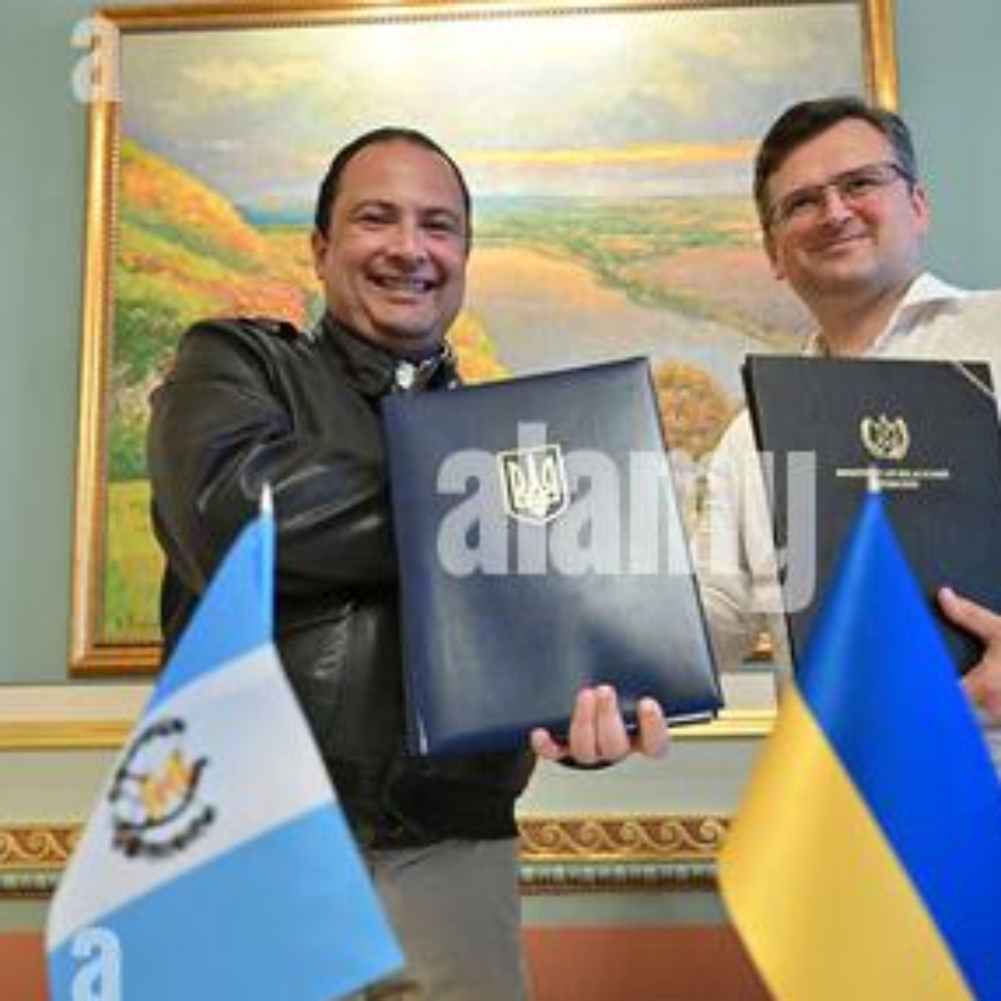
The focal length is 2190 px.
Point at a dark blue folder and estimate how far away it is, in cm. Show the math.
Position in the image: (540, 558)
Endpoints: (523, 379), (558, 736)
Size in pixels = sqrt((558 - 523)^2 + (736 - 379)^2) = 359 px
Real size: about 30.1 cm
Distance from the camera = focal length * real size / size in pixels = 2190 * 30.1 / 359 = 183.6 cm
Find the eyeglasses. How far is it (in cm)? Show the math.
Position in the image: (841, 187)
Endpoints: (771, 218), (901, 169)
Size in pixels = sqrt((901 - 771)^2 + (218 - 169)^2) = 139 px
Real size: about 13.4 cm
Distance from the camera = focal length * real size / size in pixels = 2190 * 13.4 / 139 = 211.1 cm
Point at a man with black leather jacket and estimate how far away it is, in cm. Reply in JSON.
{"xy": [351, 558], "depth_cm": 192.6}
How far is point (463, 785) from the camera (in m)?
2.01
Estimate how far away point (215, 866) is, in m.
1.35
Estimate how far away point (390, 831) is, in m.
1.99
